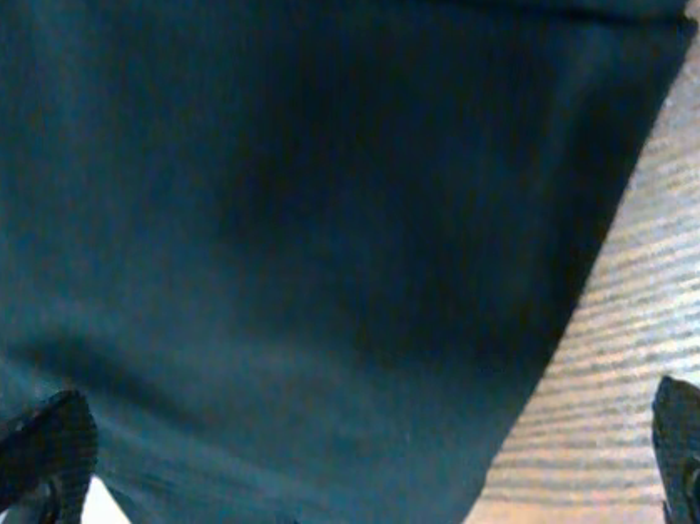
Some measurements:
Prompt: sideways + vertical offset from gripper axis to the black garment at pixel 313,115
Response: 0.9 cm to the left / 4.1 cm up

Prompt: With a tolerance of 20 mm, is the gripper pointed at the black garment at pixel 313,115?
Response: no

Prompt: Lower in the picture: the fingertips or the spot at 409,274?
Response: the fingertips

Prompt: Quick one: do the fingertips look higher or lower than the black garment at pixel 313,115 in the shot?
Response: lower

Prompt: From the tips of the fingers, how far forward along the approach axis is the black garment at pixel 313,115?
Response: around 5.4 cm

